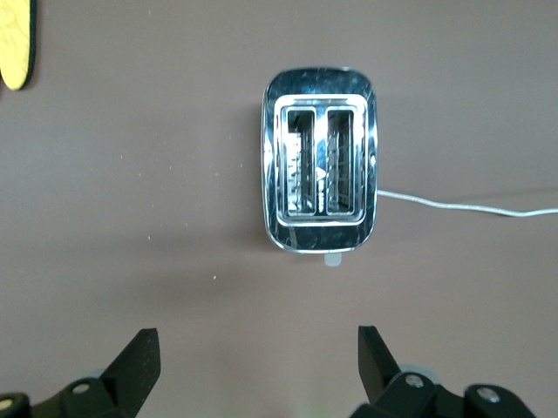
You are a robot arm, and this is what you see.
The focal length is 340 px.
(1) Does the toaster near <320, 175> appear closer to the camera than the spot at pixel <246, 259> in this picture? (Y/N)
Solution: Y.
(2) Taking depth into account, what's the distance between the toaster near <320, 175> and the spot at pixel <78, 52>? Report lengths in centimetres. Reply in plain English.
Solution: The spot at pixel <78, 52> lies at a distance from the toaster near <320, 175> of about 50 centimetres.
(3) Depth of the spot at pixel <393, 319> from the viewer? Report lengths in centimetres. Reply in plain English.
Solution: From the viewpoint of this photo, the spot at pixel <393, 319> is 66 centimetres away.
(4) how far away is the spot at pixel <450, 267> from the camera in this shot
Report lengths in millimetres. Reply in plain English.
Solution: The estimated depth of the spot at pixel <450, 267> from the camera is 652 millimetres.
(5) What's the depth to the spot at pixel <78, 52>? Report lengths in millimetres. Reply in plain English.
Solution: The spot at pixel <78, 52> sits 595 millimetres from the camera.
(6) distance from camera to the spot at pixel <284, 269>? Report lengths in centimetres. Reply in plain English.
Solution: The spot at pixel <284, 269> is at a depth of 64 centimetres.
